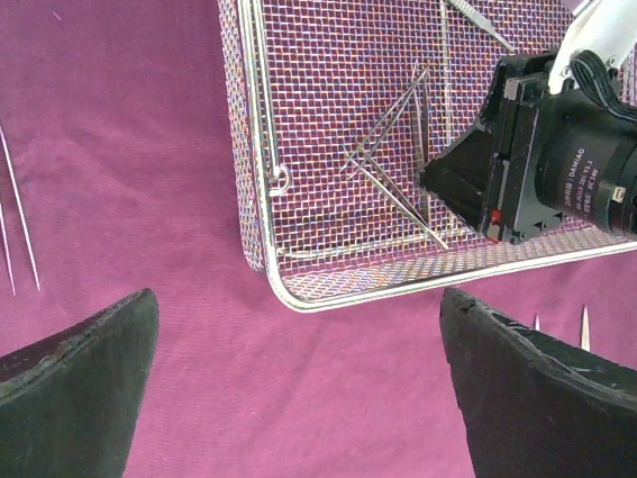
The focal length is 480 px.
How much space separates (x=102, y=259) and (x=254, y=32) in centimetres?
15.2

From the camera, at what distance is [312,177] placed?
32.7cm

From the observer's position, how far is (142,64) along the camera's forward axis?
0.276 m

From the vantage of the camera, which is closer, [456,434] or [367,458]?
[367,458]

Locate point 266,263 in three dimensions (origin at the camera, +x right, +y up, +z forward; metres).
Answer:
(-0.027, -0.013, 0.249)

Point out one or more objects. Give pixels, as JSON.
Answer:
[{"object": "wire-mesh tray", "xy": [243, 140]}]

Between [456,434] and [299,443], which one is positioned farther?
[456,434]

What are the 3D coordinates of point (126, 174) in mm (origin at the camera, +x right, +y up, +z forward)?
(-112, 37, 278)

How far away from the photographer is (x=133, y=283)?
28.5cm

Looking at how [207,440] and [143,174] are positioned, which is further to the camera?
[207,440]

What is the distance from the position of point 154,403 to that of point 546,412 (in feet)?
0.868

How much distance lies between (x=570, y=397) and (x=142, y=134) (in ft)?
0.860

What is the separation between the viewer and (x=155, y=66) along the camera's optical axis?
280mm

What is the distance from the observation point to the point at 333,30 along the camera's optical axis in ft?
1.070

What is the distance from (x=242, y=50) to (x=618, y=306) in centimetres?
44.3

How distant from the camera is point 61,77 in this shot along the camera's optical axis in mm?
259

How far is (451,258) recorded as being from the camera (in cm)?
36.0

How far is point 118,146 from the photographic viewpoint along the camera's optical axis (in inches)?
10.82
